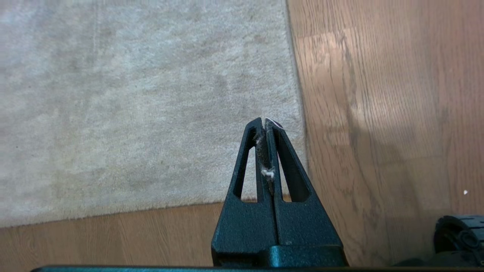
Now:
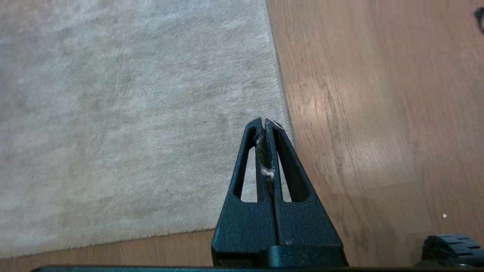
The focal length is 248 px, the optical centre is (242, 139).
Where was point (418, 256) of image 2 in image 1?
[429, 234]
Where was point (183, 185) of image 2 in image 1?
[179, 157]
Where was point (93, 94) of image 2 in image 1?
[69, 52]
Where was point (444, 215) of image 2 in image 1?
[465, 192]
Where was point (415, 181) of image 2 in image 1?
[438, 154]
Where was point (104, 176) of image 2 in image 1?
[93, 146]
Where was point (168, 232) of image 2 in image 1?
[167, 206]
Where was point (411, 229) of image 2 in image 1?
[426, 206]
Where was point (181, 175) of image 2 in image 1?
[177, 146]
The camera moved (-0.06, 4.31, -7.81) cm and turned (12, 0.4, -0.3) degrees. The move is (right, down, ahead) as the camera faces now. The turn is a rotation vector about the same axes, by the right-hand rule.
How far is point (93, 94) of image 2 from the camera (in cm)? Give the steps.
In image 1: (69, 52)
Lens distortion: small
Without the rotation = (69, 52) rotated by (-12, -0.4, 0.3) degrees = (75, 106)
Disparity in x = 75 − 93 = -18 px
Pixels from centre = 75 − 242 = -167 px
Depth = (focal length × move right − pixels from centre × move ahead) ÷ disparity = (248 × (-0.06) − (-167) × (-7.81)) ÷ (-18) = (-14.88 − 1304.27) ÷ (-18) = -1319.15 ÷ (-18) = 73.3 cm
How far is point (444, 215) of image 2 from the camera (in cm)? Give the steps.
In image 1: (465, 192)
Lens distortion: small
Without the rotation = (465, 192) rotated by (-12, -0.4, 0.3) degrees = (477, 250)
Disparity in y = 250 − 215 = 35 px
Pixels from centre = 250 − 139 = 111 px
Depth = (focal length × move down − pixels from centre × move ahead) ÷ disparity = (248 × 4.31 − 111 × (-7.81)) ÷ 35 = (1068.88 − (-866.91)) ÷ 35 = 1935.79 ÷ 35 = 55.3 cm
